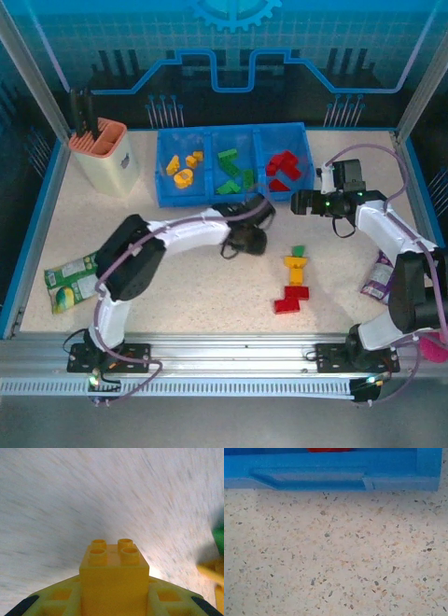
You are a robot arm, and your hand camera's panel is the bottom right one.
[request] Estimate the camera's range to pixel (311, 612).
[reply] 0.210m
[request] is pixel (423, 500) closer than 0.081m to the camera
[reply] no
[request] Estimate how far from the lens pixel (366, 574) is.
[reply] 0.201m
